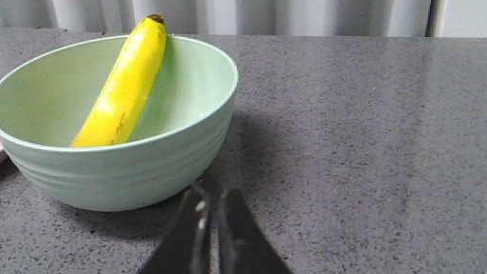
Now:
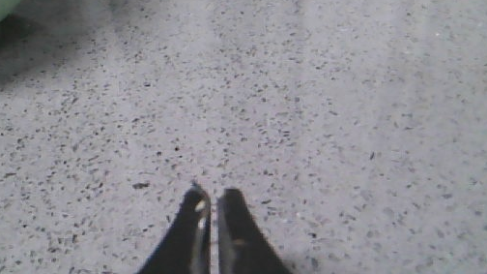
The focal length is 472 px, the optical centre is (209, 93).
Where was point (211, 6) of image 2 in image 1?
[335, 189]
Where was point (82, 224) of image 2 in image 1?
out of view
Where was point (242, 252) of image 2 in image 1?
on the gripper
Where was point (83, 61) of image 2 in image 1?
hidden
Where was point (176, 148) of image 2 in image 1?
out of view
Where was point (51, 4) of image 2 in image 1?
[216, 162]
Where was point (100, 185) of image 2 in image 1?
out of view
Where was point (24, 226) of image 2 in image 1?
out of view
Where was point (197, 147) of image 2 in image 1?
out of view
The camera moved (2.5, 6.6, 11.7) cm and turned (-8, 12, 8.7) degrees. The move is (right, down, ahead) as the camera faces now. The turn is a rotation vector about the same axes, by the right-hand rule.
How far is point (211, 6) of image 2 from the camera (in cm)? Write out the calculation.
Match in image 1: (335, 189)
Lens distortion: small
Corrected for the turn = (335, 189) rotated by (8, -12, -8.7) degrees = (240, 108)
Parallax in y = 108 - 6 = 102 px
Pixels from centre = 108 - 93 = 15 px
Depth = (focal length * move down - pixels from centre * move ahead) / parallax = (472 * 6.6 - 15 * 11.7) / 102 = (3115.2 - 175.5) / 102 = 2939.7 / 102 = 28.8 cm
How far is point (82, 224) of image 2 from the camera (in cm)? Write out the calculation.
Match in image 1: out of view, so can't triangulate
Depth by eye: about 16.6 cm
